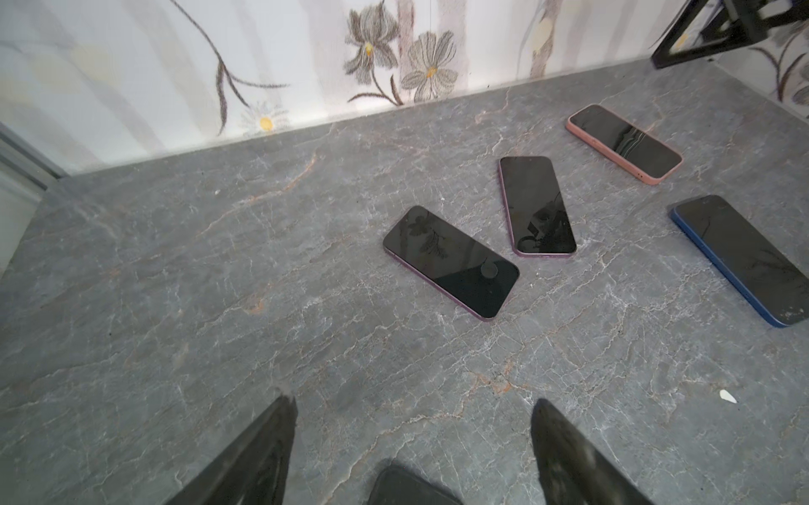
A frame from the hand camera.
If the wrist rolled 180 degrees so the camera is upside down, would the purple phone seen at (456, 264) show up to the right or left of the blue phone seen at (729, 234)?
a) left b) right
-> b
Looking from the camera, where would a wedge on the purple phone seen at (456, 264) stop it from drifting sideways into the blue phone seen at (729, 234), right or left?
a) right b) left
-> a
